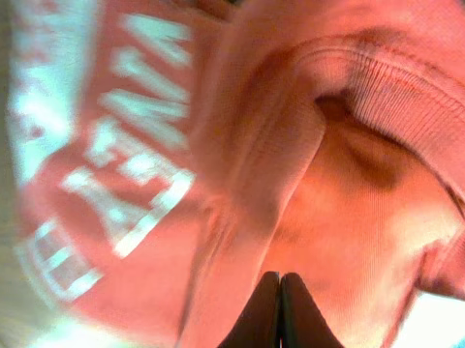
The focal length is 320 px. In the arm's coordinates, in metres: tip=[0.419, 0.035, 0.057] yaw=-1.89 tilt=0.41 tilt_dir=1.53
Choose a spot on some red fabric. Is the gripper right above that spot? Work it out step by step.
Red fabric: at (341, 174)
Going straight down, the gripper lands at: (330, 191)
Error right in the picture ≈ 0.003 m
Error up in the picture ≈ 0.006 m
Picture right, in the arm's axes = (cos(yaw), sin(yaw)) = (cos(-1.89), sin(-1.89)) = (-0.314, -0.949)
Picture up, in the arm's axes = (-sin(yaw), cos(yaw)) = (0.949, -0.314)
Move = error right * picture right + error up * picture up = 0.003 * (-0.314, -0.949) + 0.006 * (0.949, -0.314) = (0.005, -0.005) m
New position = tip + move = (0.419, 0.035) + (0.005, -0.005) = (0.424, 0.030) m
Length of the move = sqrt(0.005^2 + (-0.005)^2) = 0.007 m
Lined up (within 0.02 m)? 0.007 < 0.02, so yes
